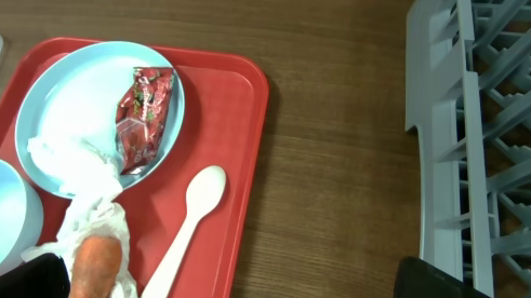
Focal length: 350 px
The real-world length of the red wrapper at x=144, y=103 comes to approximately 0.12 m.
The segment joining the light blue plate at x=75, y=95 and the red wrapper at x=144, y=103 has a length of 0.10 m.
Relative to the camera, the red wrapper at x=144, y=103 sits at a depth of 0.36 m.
